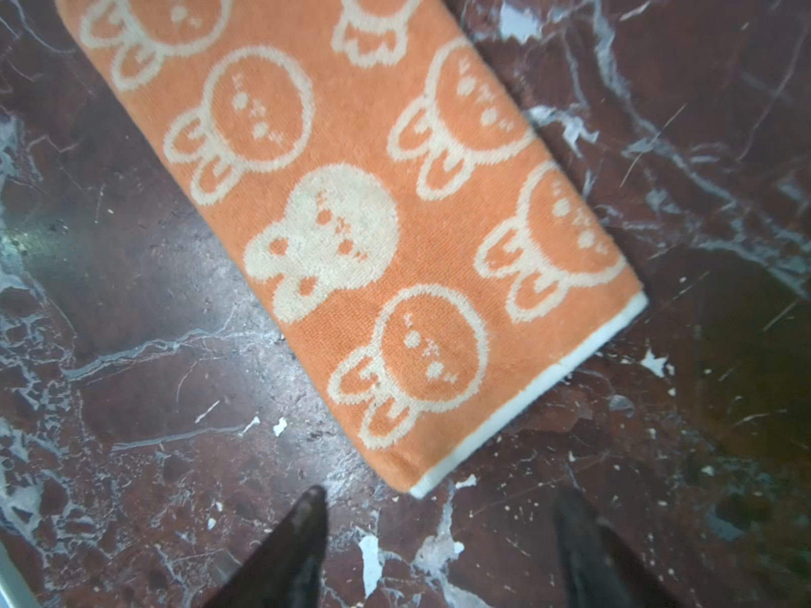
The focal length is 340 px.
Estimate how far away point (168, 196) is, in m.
0.163
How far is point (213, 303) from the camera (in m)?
0.163
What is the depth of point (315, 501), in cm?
8.8
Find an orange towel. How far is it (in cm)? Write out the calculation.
Location: (431, 262)
Endpoints: (231, 254), (490, 72)
Apparent span = sqrt((490 - 231)^2 + (254 - 72)^2) = 317 px
Real span: about 12.9 cm
Distance = focal length * real span / apparent span = 340 * 12.9 / 317 = 13.8 cm
